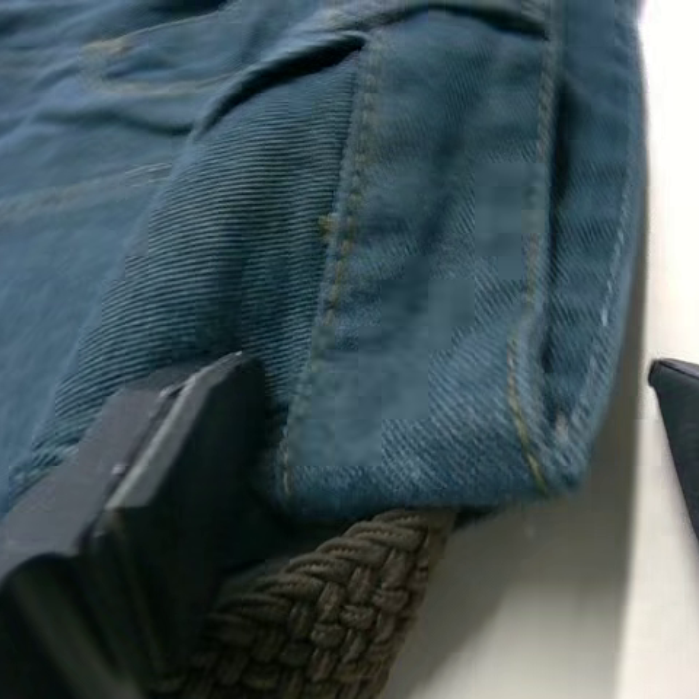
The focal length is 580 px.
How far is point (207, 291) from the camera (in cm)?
9.7
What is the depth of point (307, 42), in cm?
12.0
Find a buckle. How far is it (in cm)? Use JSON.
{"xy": [147, 479], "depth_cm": 6.0}
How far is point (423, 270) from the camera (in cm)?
10.2
